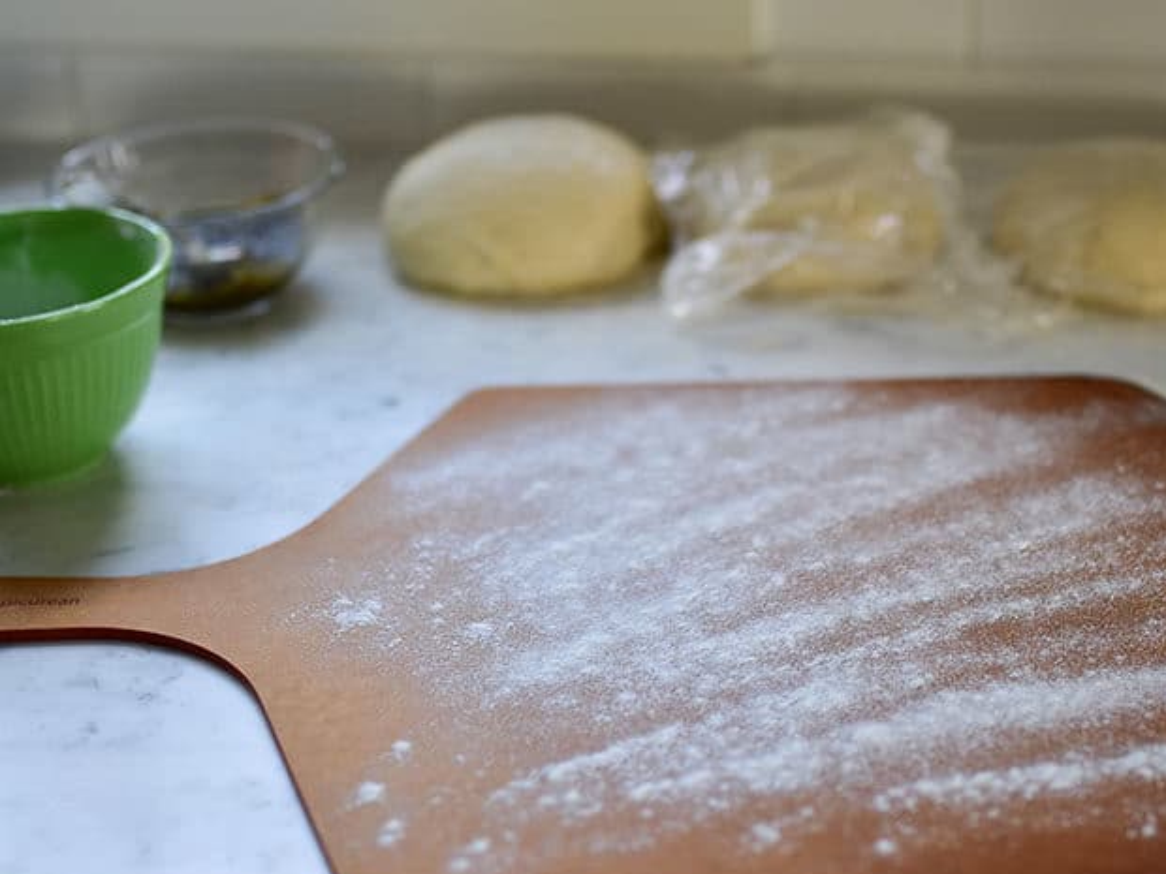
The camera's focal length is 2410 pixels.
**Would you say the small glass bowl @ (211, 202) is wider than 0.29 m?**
no

